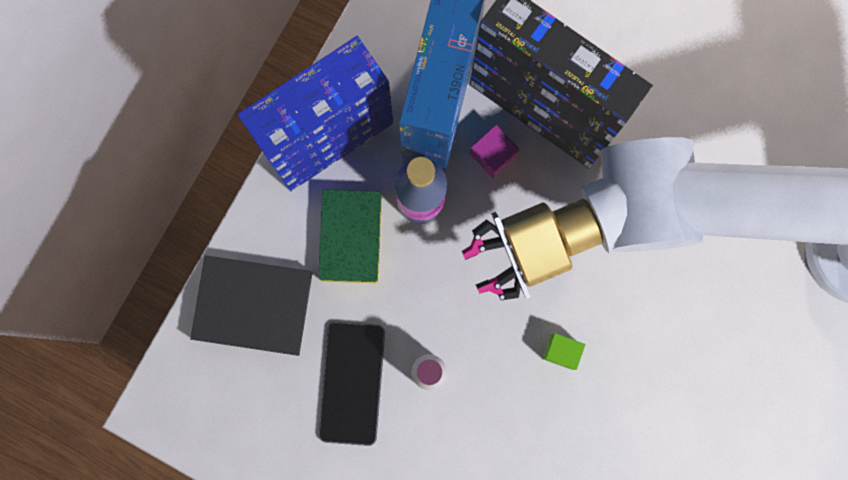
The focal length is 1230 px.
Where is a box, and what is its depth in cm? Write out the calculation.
Pixel: (251, 305)
Endpoints: (197, 297), (305, 313)
Size in the image = sqrt((305 - 197)^2 + (313 - 297)^2) = 109 px
Real size: about 13.4 cm
Distance from the camera = focal length * real size / size in the image = 1230 * 13.4 / 109 = 151.2 cm
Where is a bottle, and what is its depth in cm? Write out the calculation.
Pixel: (429, 372)
Endpoints: (429, 354), (429, 389)
Size in the image = 389 - 354 = 35 px
Real size: about 4.0 cm
Distance from the camera = focal length * real size / size in the image = 1230 * 4.0 / 35 = 140.6 cm
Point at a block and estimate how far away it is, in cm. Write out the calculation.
Pixel: (564, 351)
Endpoints: (547, 346), (580, 357)
Size in the image = sqrt((580 - 547)^2 + (357 - 346)^2) = 35 px
Real size: about 4.2 cm
Distance from the camera = focal length * real size / size in the image = 1230 * 4.2 / 35 = 147.6 cm
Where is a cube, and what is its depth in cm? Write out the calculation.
Pixel: (494, 151)
Endpoints: (480, 163), (508, 138)
Size in the image = sqrt((508 - 480)^2 + (163 - 138)^2) = 38 px
Real size: about 4.7 cm
Distance from the camera = focal length * real size / size in the image = 1230 * 4.7 / 38 = 152.1 cm
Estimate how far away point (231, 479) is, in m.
1.523
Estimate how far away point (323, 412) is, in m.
1.524
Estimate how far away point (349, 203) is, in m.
1.532
